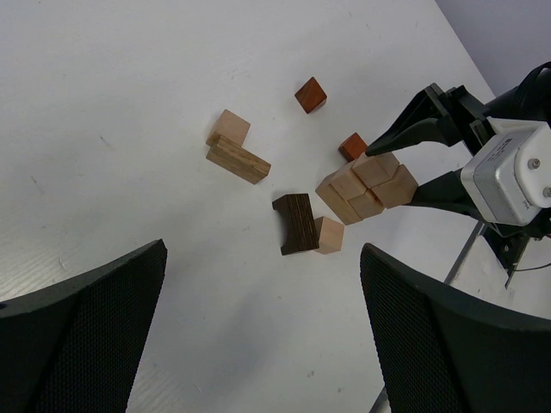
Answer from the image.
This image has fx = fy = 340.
between the dark brown cuboid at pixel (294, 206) and the brown cube at pixel (311, 96), the one farther from the fingertips is the brown cube.
To line up with the gripper, the plain tan cube at pixel (330, 230) should be shifted sideways, as seen in the image, to the left.
If the plain tan cube at pixel (330, 230) were picked up and set down at the small tan cube at pixel (230, 126), it would have traveled across the image to the left.
The vertical direction in the picture that takes the dark brown cuboid to the small tan cube at pixel (230, 126) is up.
Vertical direction of the brown cube at pixel (311, 96) from the plain tan cube at pixel (330, 230) in the frame: up
